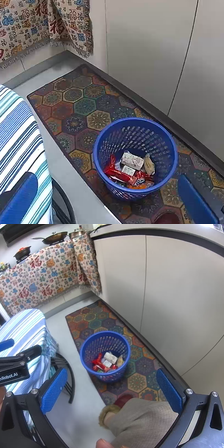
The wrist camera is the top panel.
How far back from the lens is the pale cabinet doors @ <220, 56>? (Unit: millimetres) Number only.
407
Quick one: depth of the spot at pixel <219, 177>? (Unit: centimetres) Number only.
63.5
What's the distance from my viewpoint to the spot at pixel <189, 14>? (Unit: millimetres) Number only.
409
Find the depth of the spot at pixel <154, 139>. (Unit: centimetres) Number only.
57.8
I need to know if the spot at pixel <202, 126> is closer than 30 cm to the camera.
No
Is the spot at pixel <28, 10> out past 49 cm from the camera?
Yes
